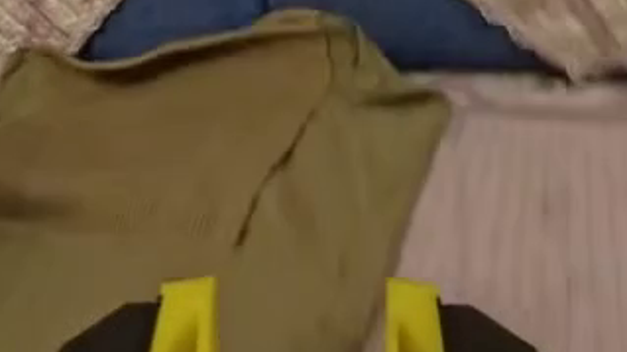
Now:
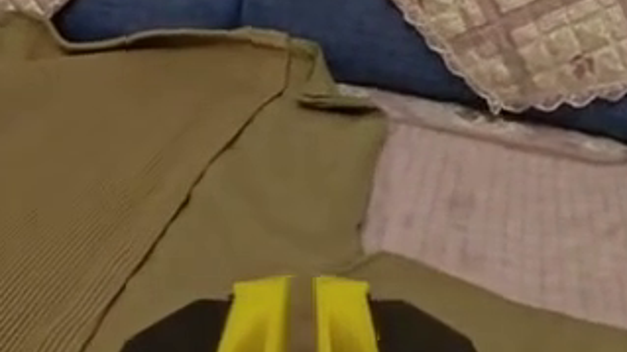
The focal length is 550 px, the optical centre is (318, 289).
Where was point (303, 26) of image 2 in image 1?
[336, 11]
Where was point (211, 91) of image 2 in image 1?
[250, 115]
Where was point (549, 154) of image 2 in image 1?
out of view
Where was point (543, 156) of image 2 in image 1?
out of view
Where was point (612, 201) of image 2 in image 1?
out of view
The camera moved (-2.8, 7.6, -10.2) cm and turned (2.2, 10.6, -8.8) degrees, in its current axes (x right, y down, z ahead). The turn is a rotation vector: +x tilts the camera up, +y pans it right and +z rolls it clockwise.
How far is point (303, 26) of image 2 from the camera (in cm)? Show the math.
Same point in image 1: (336, 11)
Lens distortion: too large to triangulate
Depth ≈ 90.3 cm
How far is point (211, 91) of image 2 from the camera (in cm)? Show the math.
Same point in image 1: (250, 115)
Lens distortion: too large to triangulate
Depth ≈ 85.2 cm
